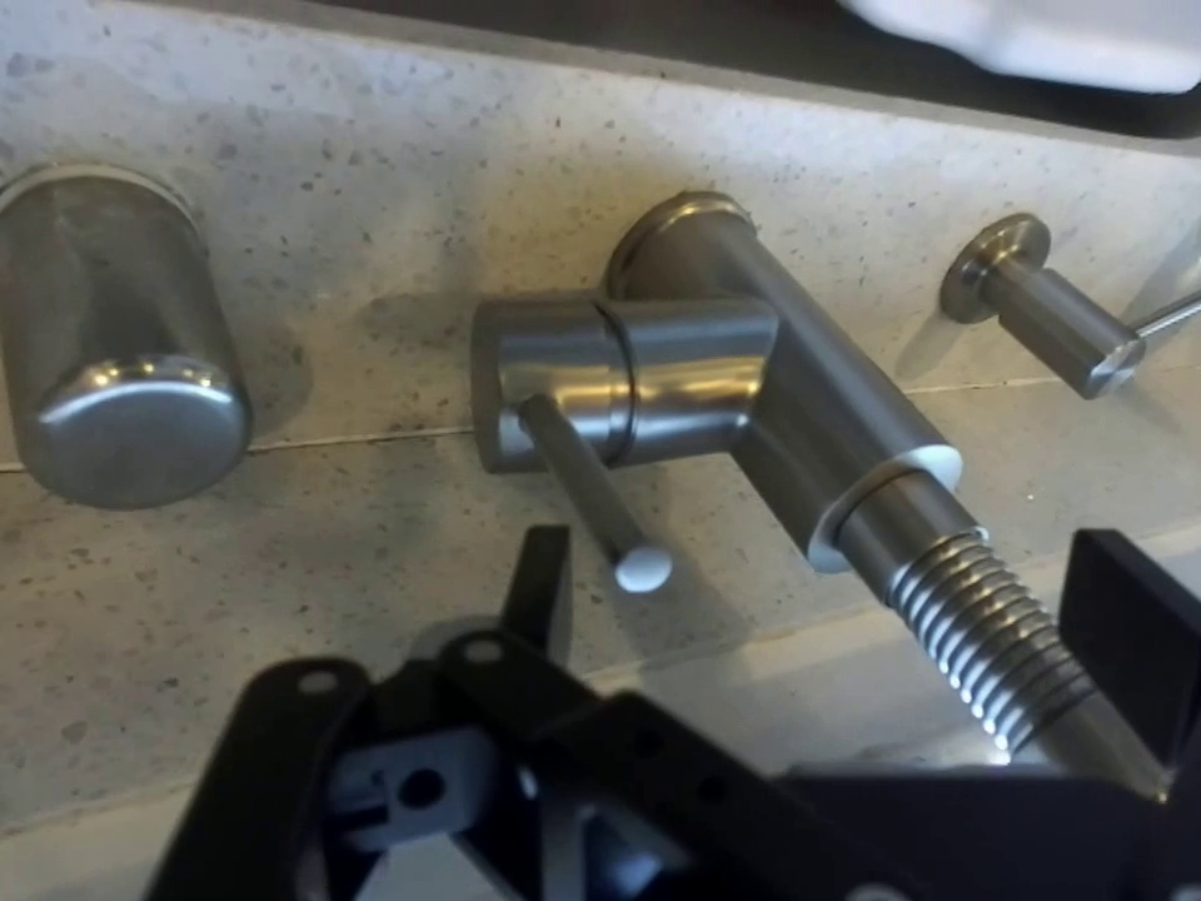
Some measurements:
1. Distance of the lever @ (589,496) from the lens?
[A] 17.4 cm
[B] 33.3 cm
A
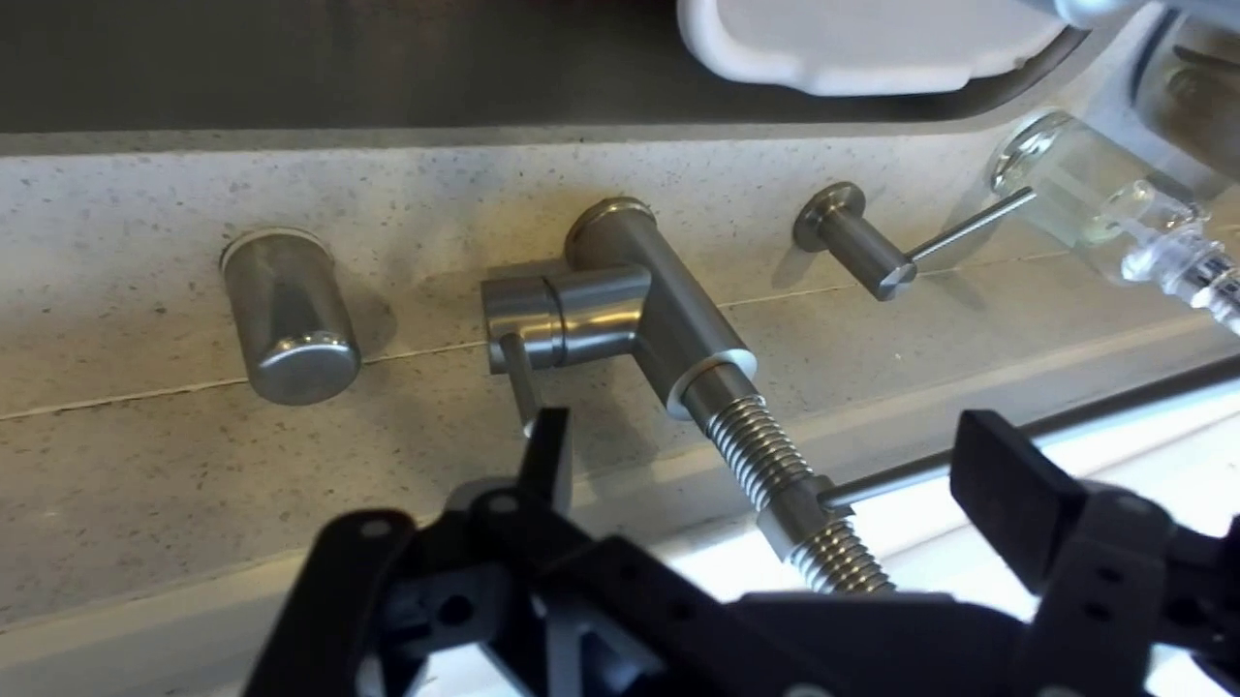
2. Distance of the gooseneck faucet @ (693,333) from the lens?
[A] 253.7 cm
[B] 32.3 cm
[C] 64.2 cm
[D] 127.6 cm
B
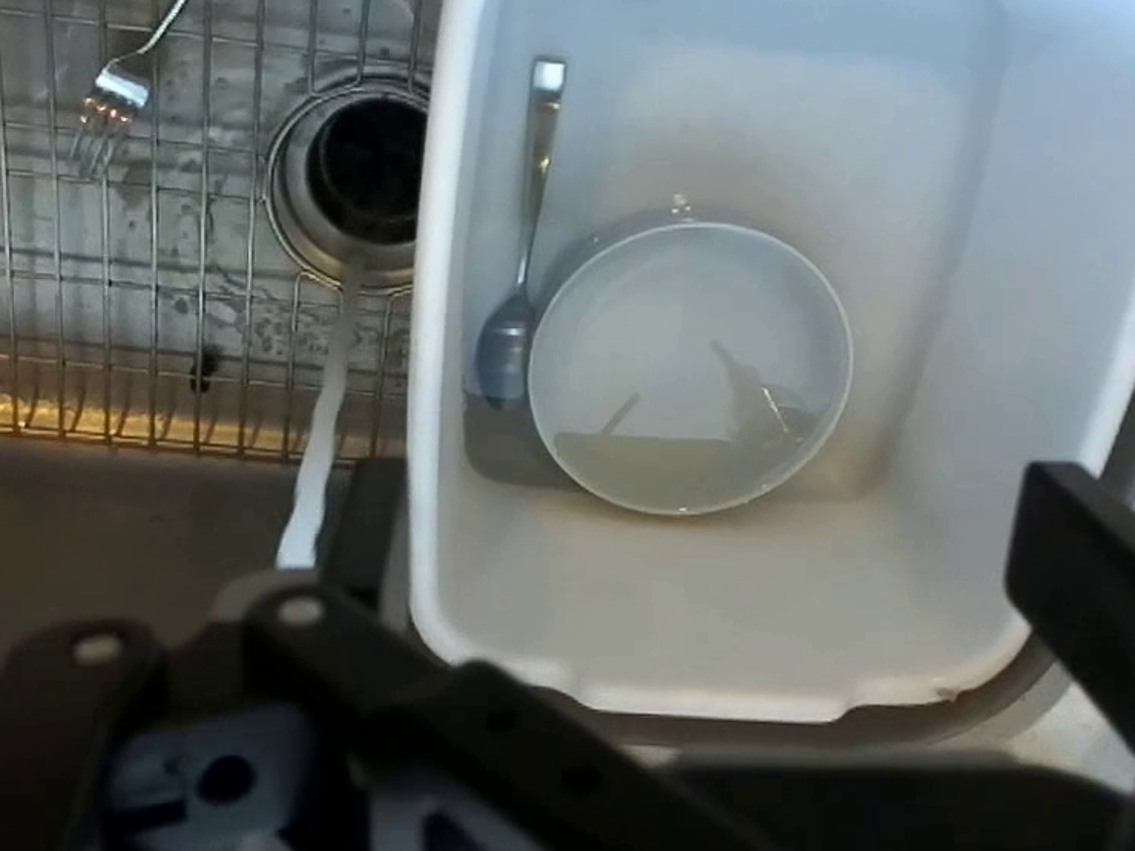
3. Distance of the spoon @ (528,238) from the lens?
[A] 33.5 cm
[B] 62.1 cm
B
